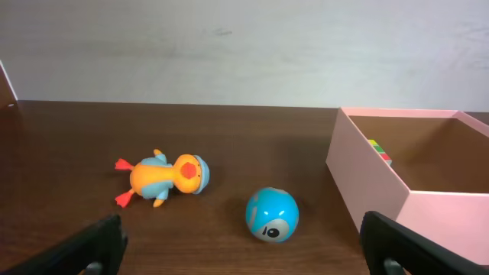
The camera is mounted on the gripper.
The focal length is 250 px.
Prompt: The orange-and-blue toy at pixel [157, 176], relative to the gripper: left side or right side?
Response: The answer is left.

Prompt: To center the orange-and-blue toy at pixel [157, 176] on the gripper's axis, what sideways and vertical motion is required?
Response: Go 111 millimetres to the left and 108 millimetres down.

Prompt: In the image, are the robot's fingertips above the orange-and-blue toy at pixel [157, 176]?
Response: No.

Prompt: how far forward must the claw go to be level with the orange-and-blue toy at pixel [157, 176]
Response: Close to 188 millimetres.

